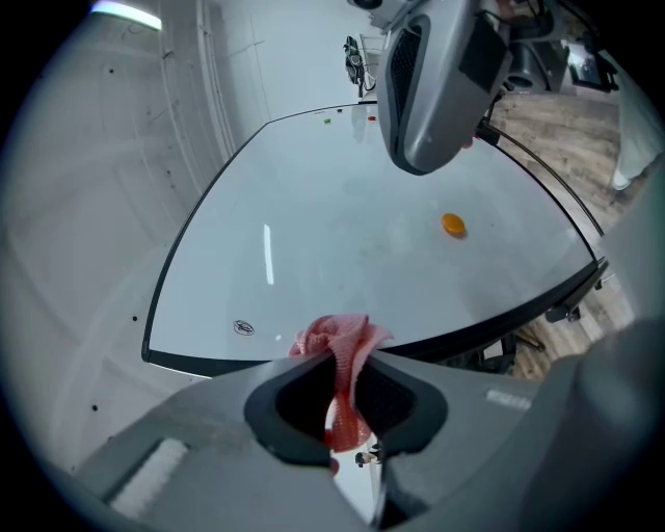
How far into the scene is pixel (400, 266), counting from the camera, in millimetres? 153 millimetres
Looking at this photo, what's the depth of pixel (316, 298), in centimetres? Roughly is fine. 15 centimetres
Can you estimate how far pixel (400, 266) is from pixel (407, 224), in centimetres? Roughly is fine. 6 centimetres
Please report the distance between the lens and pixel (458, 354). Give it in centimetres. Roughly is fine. 11 centimetres
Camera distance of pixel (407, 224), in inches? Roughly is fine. 7 inches
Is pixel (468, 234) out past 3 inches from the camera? yep
